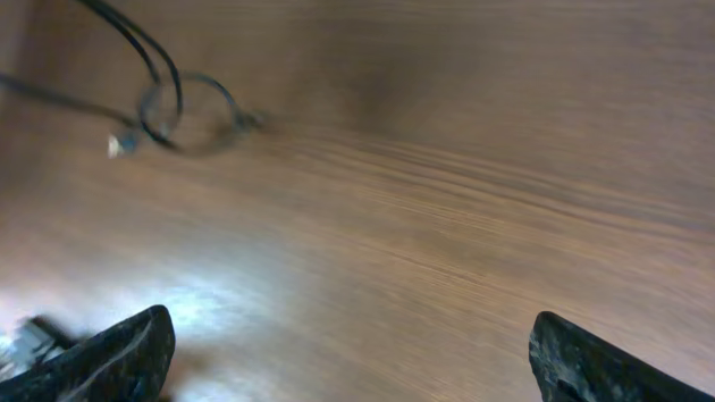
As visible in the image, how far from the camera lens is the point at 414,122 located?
359mm

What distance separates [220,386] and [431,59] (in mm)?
415

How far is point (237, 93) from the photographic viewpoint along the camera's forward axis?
465 mm

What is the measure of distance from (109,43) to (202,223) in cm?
39.8

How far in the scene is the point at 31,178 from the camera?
646 millimetres

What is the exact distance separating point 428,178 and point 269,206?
18.2 cm

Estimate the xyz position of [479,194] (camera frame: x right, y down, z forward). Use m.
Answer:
(0.107, -0.006, 0.323)

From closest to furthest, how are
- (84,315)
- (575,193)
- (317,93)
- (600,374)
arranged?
(600,374) → (575,193) → (317,93) → (84,315)

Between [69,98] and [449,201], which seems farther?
[69,98]

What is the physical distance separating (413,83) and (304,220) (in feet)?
0.59

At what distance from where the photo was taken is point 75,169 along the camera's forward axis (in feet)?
1.94

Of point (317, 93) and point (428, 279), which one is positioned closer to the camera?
point (428, 279)

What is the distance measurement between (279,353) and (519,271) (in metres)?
0.25

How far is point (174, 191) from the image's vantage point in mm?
487

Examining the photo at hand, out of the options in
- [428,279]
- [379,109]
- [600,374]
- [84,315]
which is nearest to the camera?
[600,374]

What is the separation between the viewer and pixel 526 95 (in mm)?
319

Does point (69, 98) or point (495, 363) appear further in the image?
point (69, 98)

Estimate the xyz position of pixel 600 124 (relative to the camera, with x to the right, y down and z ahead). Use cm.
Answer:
(19.4, -6.1, 29.2)

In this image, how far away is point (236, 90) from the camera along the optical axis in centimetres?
46.7

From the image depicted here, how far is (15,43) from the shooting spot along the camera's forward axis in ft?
2.43

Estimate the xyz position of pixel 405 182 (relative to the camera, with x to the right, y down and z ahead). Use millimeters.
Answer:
(46, -18, 353)

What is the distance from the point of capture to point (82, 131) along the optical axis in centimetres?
60.2

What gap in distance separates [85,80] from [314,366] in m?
0.62
